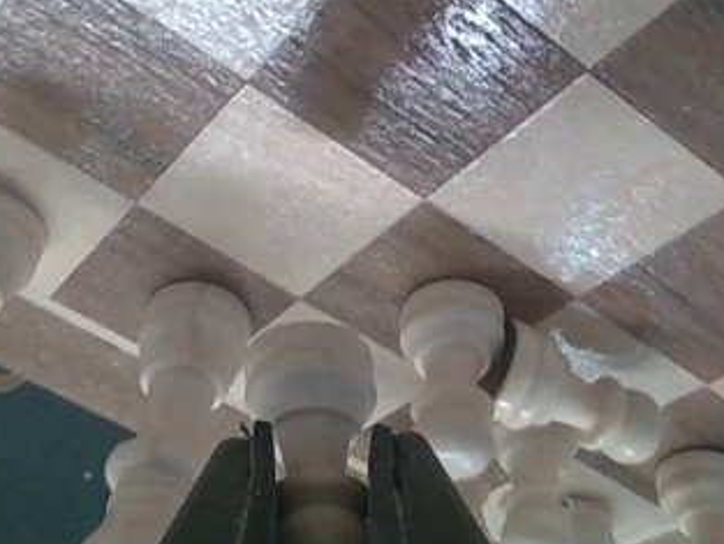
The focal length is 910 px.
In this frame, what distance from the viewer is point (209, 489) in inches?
3.06

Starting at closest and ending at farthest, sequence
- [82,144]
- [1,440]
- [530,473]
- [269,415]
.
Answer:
[269,415]
[82,144]
[530,473]
[1,440]

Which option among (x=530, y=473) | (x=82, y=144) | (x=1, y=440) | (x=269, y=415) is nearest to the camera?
(x=269, y=415)

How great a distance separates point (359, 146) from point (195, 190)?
2.6 centimetres

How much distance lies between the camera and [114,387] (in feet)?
0.552

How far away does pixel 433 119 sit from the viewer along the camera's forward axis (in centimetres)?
11.7

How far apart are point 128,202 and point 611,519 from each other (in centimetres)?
11.5

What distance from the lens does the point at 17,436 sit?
9.00 inches

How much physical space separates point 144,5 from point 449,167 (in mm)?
46

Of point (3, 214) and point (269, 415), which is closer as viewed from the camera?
point (269, 415)

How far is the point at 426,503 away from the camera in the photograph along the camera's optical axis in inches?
2.99

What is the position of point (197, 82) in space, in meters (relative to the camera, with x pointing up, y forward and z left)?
(0.025, 0.115, 0.021)

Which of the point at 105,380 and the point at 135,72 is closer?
the point at 135,72

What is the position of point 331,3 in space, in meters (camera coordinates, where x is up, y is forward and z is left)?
(0.032, 0.105, 0.004)

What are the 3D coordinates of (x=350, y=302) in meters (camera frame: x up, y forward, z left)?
(-0.004, 0.145, 0.002)

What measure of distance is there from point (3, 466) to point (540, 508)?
0.155 meters

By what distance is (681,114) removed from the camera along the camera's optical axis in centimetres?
11.4

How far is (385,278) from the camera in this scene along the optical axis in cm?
14.1

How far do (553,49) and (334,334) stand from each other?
4.3 centimetres

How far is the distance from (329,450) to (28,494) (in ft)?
0.602

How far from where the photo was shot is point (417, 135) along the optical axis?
0.392 feet

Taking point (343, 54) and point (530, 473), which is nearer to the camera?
point (343, 54)

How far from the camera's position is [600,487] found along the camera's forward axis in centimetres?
18.0
